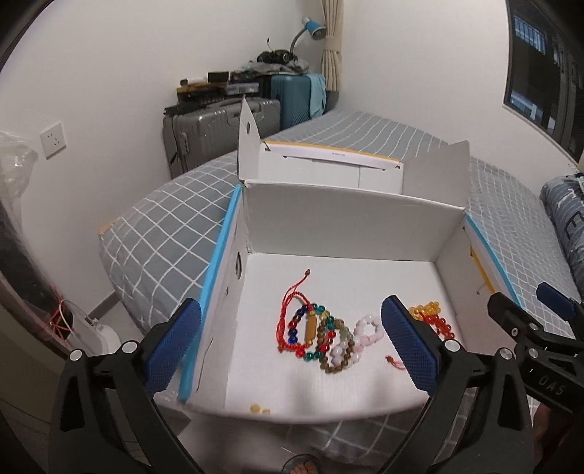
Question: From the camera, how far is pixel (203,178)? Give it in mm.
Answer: 474 millimetres

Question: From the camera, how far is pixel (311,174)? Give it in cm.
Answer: 47.3 centimetres

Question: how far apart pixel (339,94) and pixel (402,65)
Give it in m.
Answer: 0.444 metres

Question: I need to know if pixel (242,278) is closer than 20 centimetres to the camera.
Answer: No

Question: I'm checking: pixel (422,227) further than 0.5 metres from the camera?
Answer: No

